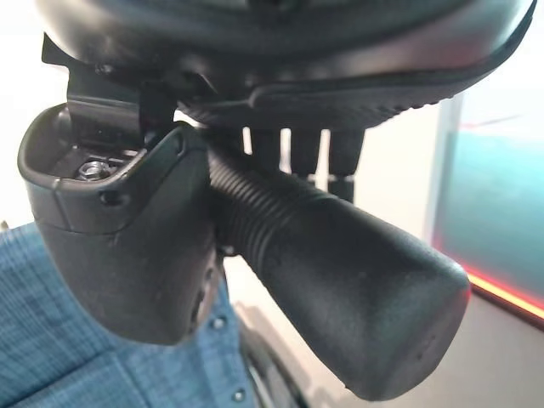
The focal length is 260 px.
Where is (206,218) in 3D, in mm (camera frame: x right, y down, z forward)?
(-21, 2, 81)

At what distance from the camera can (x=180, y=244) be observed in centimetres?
7.2

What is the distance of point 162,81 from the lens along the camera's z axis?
0.196ft

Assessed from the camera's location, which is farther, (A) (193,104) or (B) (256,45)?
(A) (193,104)

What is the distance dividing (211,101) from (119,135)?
0.95 inches

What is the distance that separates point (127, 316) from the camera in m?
0.070

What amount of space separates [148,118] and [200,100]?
0.54 inches

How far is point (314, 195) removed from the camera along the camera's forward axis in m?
0.077

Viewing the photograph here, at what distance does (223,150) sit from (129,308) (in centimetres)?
6.1

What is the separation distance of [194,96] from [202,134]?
37 mm

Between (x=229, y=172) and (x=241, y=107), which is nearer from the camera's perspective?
(x=241, y=107)

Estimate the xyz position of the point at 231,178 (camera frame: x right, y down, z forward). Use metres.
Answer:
(-0.014, -0.012, 0.088)

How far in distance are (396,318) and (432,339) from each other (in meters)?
0.014

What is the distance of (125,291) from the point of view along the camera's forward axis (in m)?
0.066

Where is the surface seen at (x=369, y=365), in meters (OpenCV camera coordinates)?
(0.021, 0.033, 0.055)

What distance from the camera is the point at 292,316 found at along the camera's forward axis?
68 millimetres

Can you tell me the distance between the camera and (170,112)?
0.068m

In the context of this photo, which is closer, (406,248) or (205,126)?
(406,248)

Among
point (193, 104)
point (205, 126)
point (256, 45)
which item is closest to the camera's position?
point (256, 45)

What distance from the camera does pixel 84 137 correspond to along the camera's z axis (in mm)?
65

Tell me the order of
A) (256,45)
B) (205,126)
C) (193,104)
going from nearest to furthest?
1. (256,45)
2. (193,104)
3. (205,126)

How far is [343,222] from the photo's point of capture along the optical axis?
0.069 metres
